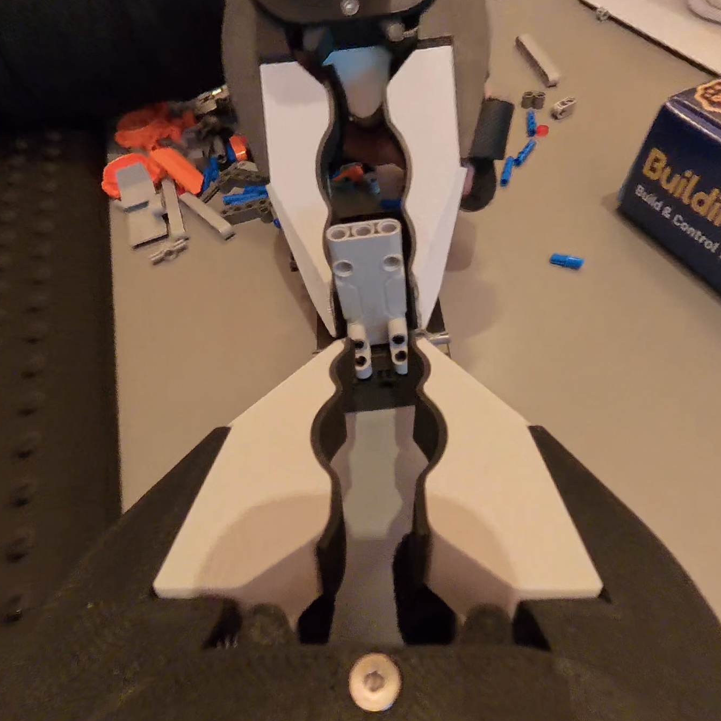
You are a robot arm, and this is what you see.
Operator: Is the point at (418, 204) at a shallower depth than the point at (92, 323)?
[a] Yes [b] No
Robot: a
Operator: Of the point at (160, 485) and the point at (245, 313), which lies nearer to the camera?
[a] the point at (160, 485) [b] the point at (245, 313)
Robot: a
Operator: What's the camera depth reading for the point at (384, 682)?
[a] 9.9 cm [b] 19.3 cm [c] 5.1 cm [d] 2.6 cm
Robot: c
